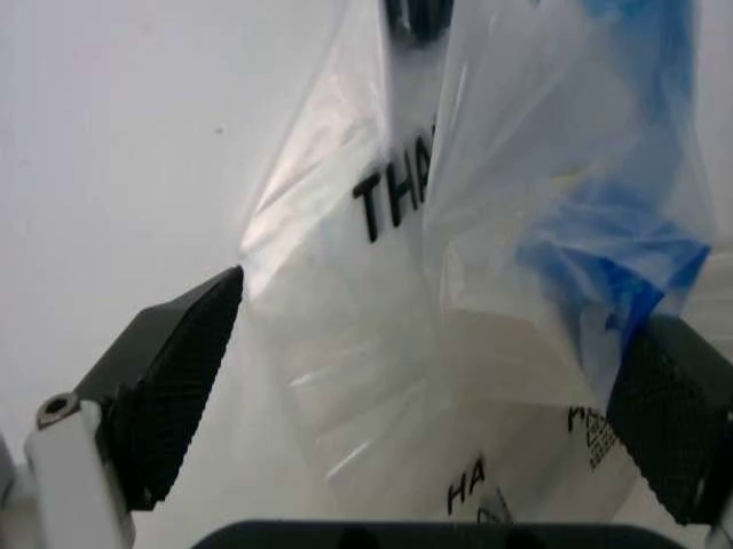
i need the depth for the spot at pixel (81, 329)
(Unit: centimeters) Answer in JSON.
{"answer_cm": 19.0}
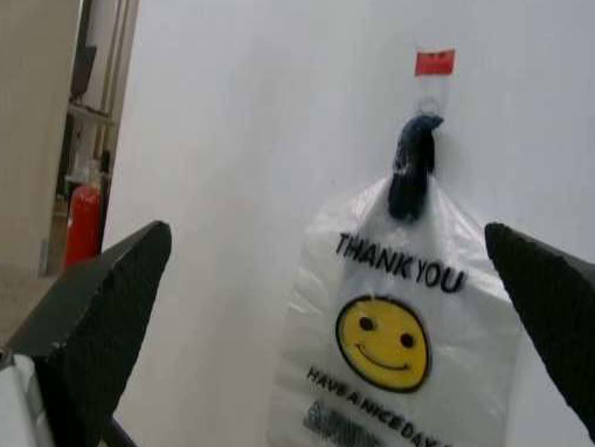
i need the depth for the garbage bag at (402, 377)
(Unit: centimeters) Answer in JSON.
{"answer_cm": 47.6}
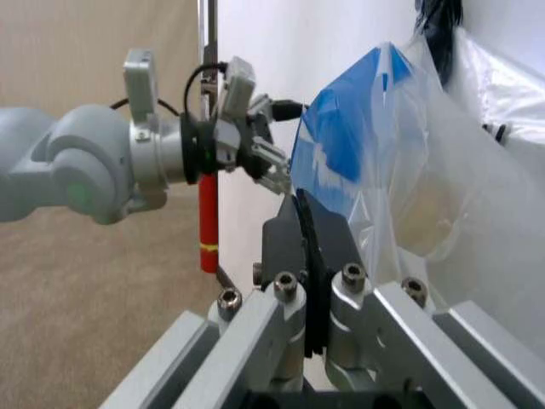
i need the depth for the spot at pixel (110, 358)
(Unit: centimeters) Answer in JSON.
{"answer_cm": 73.9}
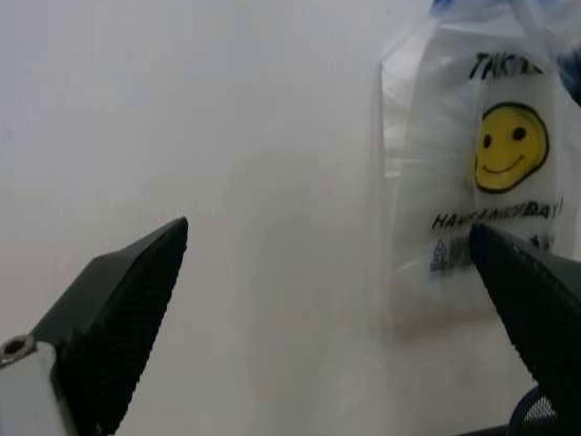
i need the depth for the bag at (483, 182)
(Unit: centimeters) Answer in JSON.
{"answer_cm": 45.1}
